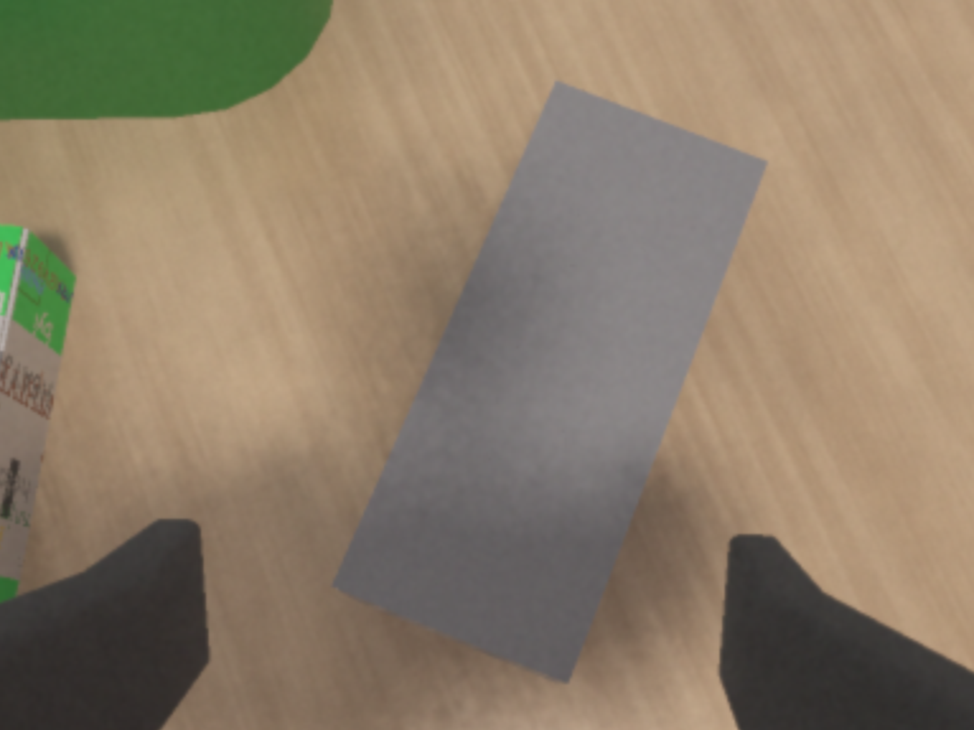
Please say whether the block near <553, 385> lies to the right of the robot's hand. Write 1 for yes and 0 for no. 1
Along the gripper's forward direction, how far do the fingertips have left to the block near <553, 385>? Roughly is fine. 11 centimeters forward.
